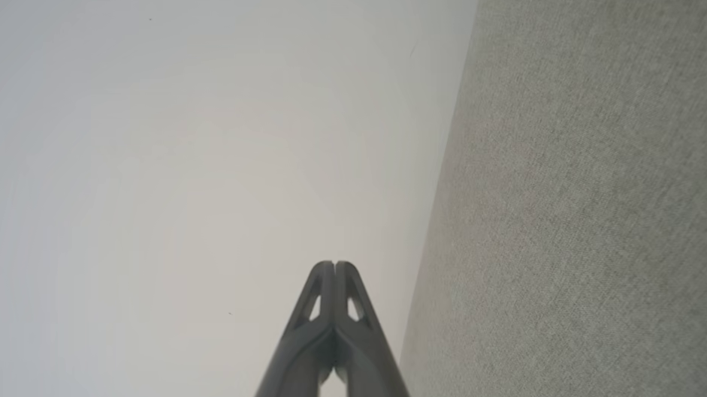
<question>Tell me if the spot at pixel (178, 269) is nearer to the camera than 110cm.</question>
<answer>Yes.</answer>
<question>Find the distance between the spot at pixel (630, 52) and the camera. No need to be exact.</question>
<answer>16cm.</answer>
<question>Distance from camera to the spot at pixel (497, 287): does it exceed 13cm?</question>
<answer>Yes.</answer>
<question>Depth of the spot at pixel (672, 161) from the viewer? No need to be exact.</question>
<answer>14cm.</answer>
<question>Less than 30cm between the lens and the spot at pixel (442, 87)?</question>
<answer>No.</answer>
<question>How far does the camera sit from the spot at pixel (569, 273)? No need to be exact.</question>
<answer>19cm.</answer>
